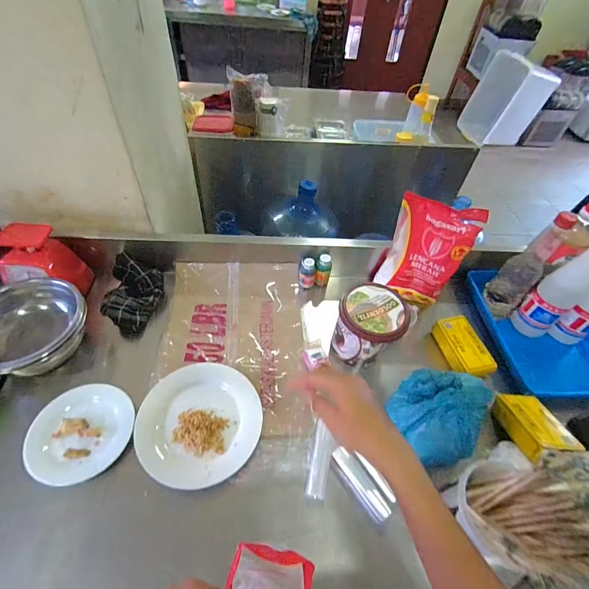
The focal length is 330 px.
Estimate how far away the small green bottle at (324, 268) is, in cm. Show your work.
Endpoints: (324, 253), (321, 287)
Actual size ≈ 7.7 cm
Apparent size = √((324 - 321)² + (287 - 253)²) = 34 px
Distance from the camera = focal length × actual size / apparent size = 330 × 7.7 / 34 = 74.7 cm
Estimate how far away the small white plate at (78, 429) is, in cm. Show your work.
Endpoints: (26, 435), (131, 435)
Actual size ≈ 16.9 cm
Apparent size = 131 - 26 = 105 px
Distance from the camera = focal length × actual size / apparent size = 330 × 16.9 / 105 = 53.1 cm
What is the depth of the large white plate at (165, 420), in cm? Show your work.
Endpoints: (133, 426), (261, 426)
Actual size ≈ 21.0 cm
Apparent size = 261 - 133 = 128 px
Distance from the camera = focal length × actual size / apparent size = 330 × 21.0 / 128 = 54.1 cm
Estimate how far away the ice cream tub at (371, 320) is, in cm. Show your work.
Endpoints: (331, 351), (400, 297)
Actual size ≈ 16.6 cm
Apparent size = √((400 - 331)² + (351 - 297)²) = 88 px
Distance from the camera = focal length × actual size / apparent size = 330 × 16.6 / 88 = 62.3 cm
